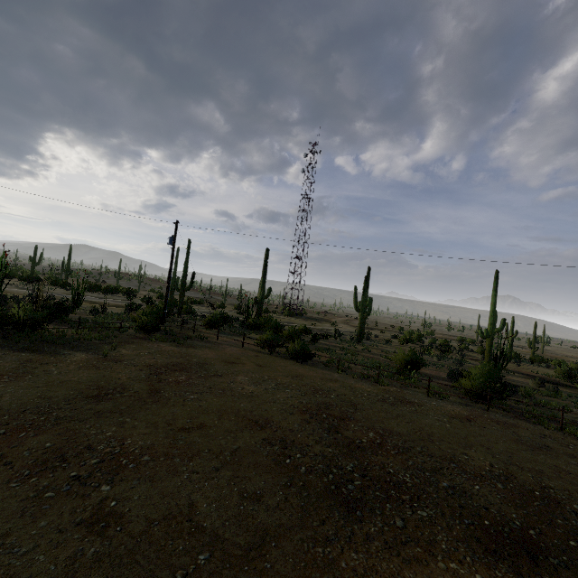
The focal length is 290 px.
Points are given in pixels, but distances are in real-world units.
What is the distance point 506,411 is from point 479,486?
969 cm

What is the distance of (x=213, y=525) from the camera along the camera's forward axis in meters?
4.63

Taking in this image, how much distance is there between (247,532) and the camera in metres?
4.58

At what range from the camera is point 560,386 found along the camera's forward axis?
88.7 feet

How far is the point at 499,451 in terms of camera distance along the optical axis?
8914 mm

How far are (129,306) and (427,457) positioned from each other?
1277 inches

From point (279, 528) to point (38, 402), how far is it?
7.70 m

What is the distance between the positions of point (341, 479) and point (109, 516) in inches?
174

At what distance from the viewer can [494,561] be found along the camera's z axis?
4.69 meters

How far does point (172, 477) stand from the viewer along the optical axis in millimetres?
5645

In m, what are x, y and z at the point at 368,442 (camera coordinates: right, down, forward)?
(2.25, 4.35, 8.21)

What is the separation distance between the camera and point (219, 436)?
7484 millimetres

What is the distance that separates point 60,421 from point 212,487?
183 inches

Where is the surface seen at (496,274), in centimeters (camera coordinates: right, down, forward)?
(2172, -156, 3028)

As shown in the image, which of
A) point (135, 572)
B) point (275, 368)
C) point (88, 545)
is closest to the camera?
point (135, 572)

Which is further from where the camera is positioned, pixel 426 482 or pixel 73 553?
pixel 426 482

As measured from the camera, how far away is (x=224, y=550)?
4234 millimetres

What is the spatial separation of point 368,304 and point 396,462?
28.6m

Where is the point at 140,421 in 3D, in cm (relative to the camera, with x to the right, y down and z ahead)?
(-401, 357, 781)

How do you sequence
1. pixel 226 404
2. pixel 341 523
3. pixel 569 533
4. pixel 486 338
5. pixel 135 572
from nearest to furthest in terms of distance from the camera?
1. pixel 135 572
2. pixel 341 523
3. pixel 569 533
4. pixel 226 404
5. pixel 486 338

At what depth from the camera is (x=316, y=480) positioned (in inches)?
242

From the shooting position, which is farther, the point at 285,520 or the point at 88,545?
the point at 285,520

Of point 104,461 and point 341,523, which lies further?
point 104,461
